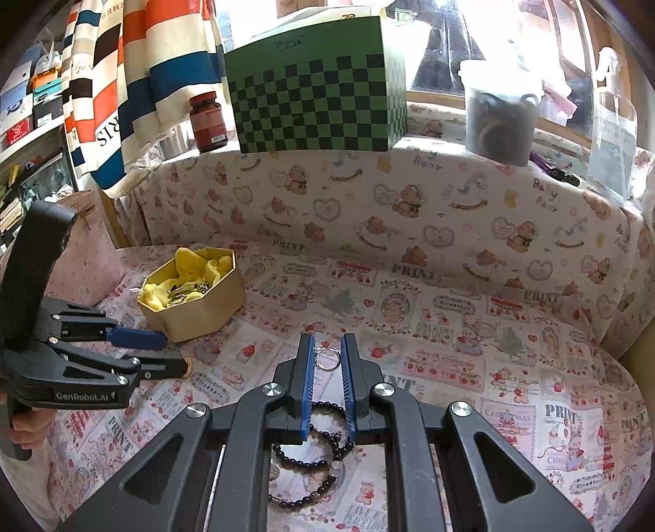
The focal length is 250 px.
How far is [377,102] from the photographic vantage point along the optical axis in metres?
0.172

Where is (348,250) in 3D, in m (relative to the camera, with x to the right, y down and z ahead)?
(0.027, -0.033, 0.318)

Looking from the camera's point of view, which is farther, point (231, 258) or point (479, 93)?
point (231, 258)

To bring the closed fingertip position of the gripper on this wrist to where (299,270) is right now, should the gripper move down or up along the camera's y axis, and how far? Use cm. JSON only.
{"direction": "up", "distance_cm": 4.3}

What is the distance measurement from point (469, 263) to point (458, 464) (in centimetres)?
25.0

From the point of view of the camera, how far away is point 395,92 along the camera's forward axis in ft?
0.613

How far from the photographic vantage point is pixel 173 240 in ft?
1.617

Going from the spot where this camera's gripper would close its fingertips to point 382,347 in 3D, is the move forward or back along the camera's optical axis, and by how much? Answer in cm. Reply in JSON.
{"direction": "forward", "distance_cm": 7.4}

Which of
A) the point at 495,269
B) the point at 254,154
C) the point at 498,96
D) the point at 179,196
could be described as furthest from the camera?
the point at 179,196

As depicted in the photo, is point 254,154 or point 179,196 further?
point 179,196

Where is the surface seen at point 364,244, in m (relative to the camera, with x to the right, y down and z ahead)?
(0.045, -0.039, 0.303)

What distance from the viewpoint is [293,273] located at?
291mm

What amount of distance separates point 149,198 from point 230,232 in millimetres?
260

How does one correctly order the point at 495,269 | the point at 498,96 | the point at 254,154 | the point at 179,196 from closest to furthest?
the point at 498,96, the point at 495,269, the point at 254,154, the point at 179,196

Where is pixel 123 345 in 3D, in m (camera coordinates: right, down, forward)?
(-0.170, 0.057, 0.153)

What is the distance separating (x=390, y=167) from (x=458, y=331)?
0.171 m

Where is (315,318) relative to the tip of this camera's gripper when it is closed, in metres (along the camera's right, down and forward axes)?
(-0.013, 0.004, 0.108)

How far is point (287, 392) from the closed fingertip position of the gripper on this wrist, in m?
0.054

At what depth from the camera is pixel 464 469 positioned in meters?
0.042

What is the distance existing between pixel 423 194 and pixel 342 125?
0.105 meters

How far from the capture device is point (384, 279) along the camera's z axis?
0.858ft

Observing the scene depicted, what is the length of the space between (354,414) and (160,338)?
0.642 feet

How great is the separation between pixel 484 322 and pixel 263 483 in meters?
0.235

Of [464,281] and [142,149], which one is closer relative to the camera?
[464,281]

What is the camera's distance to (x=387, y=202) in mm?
254

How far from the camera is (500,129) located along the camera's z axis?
0.170m

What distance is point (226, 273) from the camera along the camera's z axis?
0.270 metres
